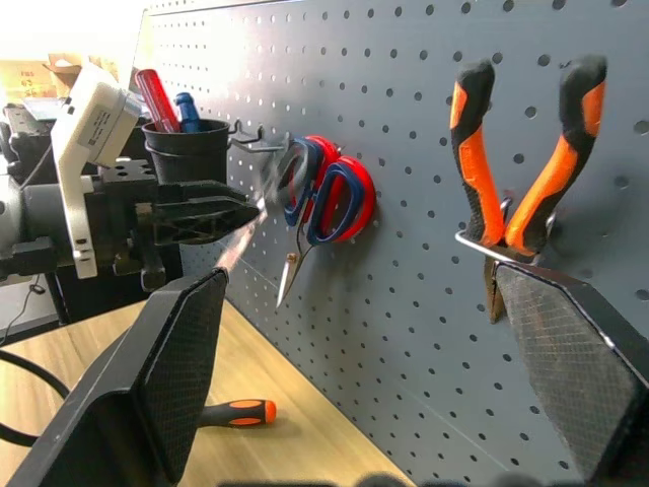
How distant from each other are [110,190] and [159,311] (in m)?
0.185

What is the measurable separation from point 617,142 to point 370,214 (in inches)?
6.42

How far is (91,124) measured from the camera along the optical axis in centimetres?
20.5

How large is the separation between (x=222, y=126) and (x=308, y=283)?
18.1 centimetres

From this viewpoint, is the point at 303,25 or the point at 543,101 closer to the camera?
the point at 543,101

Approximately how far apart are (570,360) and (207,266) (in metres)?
0.602

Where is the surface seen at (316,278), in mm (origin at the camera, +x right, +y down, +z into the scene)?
(-2, 35, 394)

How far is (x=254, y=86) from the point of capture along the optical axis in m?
0.388

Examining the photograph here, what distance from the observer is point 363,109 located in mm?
287

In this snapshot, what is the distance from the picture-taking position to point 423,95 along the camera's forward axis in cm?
24.6

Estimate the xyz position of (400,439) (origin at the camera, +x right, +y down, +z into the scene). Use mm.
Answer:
(73, 178, 361)

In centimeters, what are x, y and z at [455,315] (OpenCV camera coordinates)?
(9.4, 4.9, 27.3)

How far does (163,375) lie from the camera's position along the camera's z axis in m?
0.069

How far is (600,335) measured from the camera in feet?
0.222

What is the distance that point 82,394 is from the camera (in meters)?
0.061

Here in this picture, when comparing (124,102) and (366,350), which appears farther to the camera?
(366,350)

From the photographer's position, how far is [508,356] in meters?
0.250

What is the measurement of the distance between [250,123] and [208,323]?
0.351 meters

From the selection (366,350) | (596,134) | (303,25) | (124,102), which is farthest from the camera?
(366,350)

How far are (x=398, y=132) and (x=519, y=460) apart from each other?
23.4 centimetres

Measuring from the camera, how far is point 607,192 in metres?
0.184

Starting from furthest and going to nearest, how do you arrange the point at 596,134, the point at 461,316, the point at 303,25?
1. the point at 303,25
2. the point at 461,316
3. the point at 596,134
